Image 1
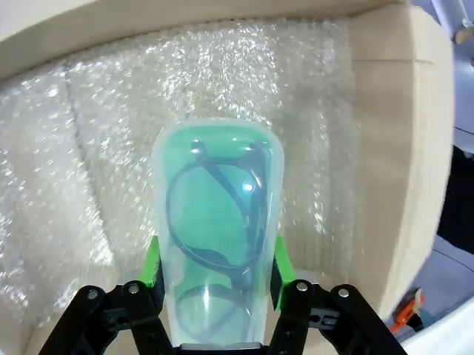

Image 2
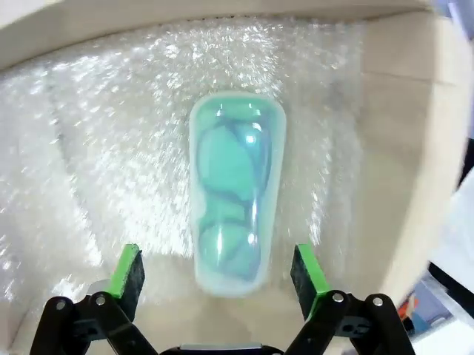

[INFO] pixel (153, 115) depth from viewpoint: 0.176 m
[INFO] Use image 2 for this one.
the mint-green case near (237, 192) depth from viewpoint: 0.180 m
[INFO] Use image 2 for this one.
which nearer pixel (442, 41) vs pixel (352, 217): Pixel (442, 41)
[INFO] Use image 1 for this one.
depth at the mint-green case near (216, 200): 0.118 m
